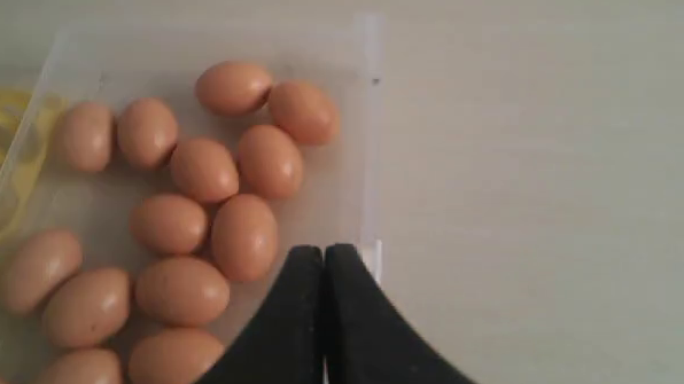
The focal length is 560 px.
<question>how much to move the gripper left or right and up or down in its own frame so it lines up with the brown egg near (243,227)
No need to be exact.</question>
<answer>2 in to the left, then 4 in down.</answer>
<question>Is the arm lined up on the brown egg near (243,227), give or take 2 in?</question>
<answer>No.</answer>
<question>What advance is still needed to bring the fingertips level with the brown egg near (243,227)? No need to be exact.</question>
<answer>8 in.</answer>
